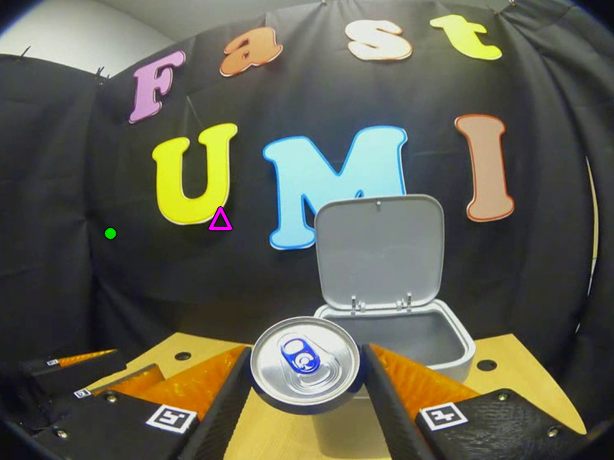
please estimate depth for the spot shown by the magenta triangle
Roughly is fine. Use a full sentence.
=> In camera coordinates, the spot shown by the magenta triangle has a depth of 67 cm.
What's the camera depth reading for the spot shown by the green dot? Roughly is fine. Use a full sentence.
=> In this image, the depth of the spot shown by the green dot is roughly 76 cm.
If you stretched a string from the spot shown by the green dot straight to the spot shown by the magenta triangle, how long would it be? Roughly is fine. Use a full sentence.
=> The direct distance between the spot shown by the green dot and the spot shown by the magenta triangle works out to 49 cm.
